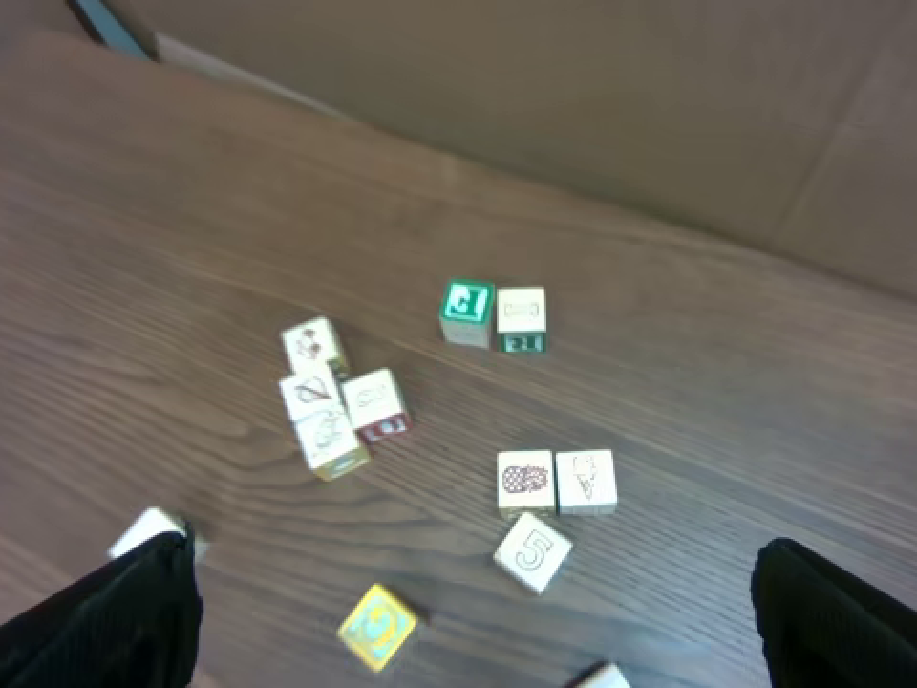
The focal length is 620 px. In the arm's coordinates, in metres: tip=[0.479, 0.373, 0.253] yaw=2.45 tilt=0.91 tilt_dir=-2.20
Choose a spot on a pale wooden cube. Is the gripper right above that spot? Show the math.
Pale wooden cube: at (532, 551)
Spot straight below the gripper: (525, 634)
Error right in the image: about 0.005 m
Error up in the image: about 0.038 m
Image right, in the arm's axes = (cos(yaw), sin(yaw)) = (cos(2.45), sin(2.45)) = (-0.770, 0.638)
Image up, in the arm's axes = (-sin(yaw), cos(yaw)) = (-0.638, -0.770)
Move = error right * image right + error up * image up = 0.005 * (-0.770, 0.638) + 0.038 * (-0.638, -0.770) = (-0.028, -0.026) m
Goal = tip + move = (0.479, 0.373) + (-0.028, -0.026) = (0.451, 0.347) m
Length of the move = sqrt((-0.028)^2 + (-0.026)^2) = 0.038 m
Lined up (within 0.02 m)? 0.038 >= 0.02, so no
